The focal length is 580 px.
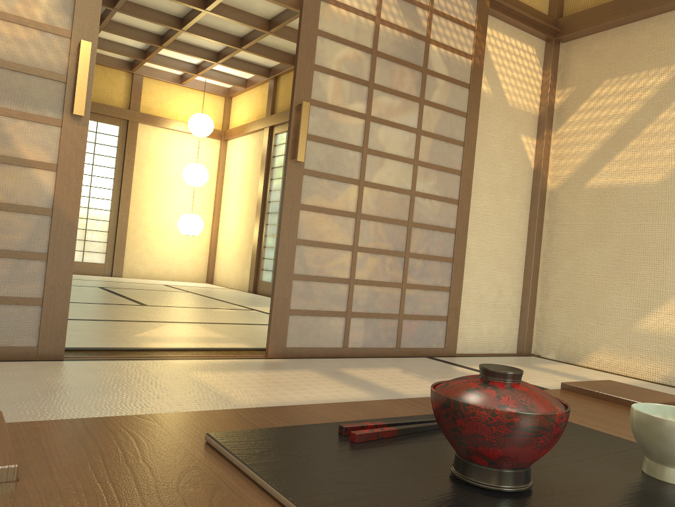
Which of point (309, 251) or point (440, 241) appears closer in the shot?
point (309, 251)

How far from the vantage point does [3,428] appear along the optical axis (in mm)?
430

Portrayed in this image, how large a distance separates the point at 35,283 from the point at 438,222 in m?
2.20

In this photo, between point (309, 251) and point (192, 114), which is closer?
point (309, 251)

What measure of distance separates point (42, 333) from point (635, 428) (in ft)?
7.72

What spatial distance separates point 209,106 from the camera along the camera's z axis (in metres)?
8.96

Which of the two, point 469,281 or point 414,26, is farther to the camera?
point 469,281

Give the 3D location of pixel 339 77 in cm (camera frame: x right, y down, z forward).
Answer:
(1, -93, 309)

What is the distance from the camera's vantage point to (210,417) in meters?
0.55

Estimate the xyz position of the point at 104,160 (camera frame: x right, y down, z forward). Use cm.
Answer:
(-325, -130, 816)

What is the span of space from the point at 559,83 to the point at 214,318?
3.02 meters

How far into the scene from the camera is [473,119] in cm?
365

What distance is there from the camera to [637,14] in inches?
143

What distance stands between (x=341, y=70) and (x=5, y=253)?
1.82 meters

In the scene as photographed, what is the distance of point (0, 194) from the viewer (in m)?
2.25

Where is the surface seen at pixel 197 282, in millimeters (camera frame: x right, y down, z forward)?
(-2115, 443, 8825)

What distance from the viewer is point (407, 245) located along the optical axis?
3.39 meters

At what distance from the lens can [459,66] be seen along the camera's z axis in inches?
141

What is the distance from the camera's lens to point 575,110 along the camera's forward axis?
4.05 m

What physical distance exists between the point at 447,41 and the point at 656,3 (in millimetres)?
1292

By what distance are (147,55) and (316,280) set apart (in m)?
5.76

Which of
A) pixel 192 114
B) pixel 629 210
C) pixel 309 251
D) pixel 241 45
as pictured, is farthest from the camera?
pixel 192 114

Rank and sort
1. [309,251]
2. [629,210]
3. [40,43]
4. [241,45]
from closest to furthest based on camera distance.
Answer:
1. [40,43]
2. [309,251]
3. [629,210]
4. [241,45]
